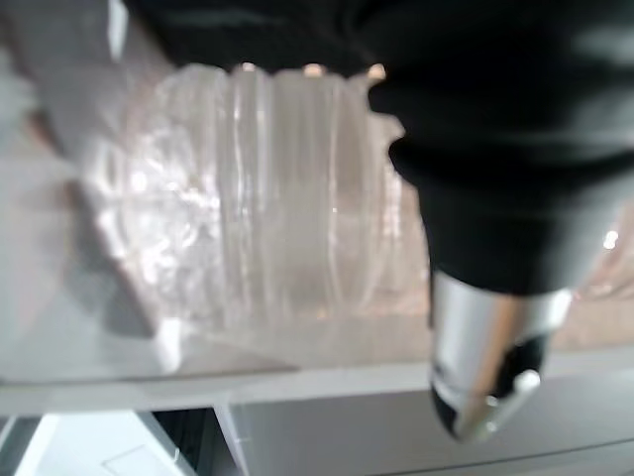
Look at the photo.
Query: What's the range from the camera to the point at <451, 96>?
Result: 2.0 inches
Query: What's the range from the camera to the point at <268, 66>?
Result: 3.8 inches
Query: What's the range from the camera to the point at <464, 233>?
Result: 2.4 inches
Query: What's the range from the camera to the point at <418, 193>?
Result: 2.5 inches
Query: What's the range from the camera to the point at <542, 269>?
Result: 2.4 inches
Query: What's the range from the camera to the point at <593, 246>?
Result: 2.3 inches
